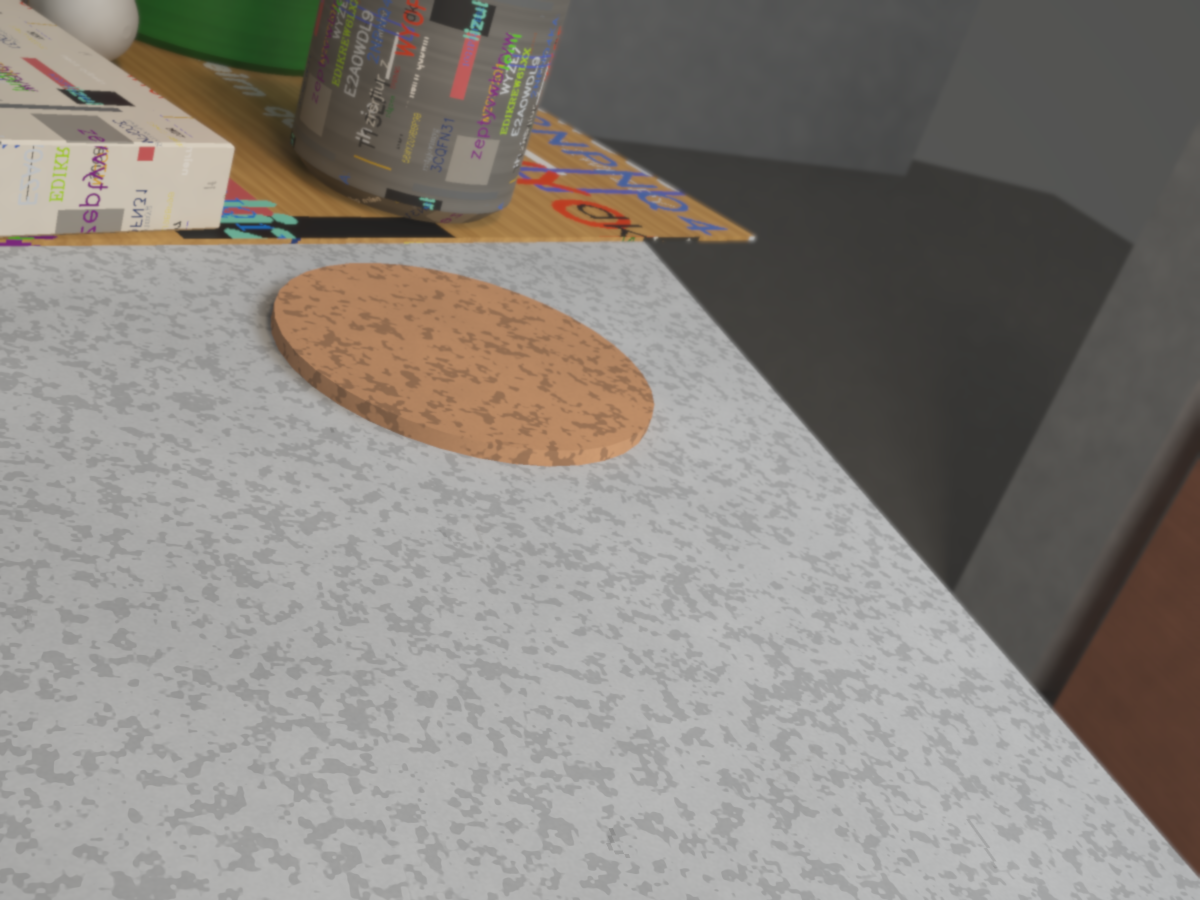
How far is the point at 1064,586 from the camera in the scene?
83.26 inches

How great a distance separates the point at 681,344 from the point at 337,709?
203mm

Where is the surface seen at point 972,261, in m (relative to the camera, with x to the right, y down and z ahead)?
(1.295, -0.655, 4.673)

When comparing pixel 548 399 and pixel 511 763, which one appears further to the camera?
pixel 548 399

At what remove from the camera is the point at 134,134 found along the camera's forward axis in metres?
0.32

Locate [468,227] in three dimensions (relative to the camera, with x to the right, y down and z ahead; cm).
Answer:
(-4.0, -6.8, 40.8)

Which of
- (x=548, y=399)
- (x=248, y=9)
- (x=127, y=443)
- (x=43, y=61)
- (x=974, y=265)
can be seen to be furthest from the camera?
(x=974, y=265)

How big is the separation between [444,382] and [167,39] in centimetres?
23.7

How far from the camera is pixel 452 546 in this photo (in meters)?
0.25

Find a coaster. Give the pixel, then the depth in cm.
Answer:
(461, 364), 31.4 cm

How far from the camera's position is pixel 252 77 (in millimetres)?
476

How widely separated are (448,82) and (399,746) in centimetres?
22.9

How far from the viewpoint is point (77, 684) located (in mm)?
190

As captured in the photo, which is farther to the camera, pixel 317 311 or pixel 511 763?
pixel 317 311

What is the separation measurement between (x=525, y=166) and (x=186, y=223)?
0.17m

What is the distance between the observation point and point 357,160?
1.265 feet

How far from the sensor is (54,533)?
0.22 metres

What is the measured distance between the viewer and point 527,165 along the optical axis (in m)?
0.49
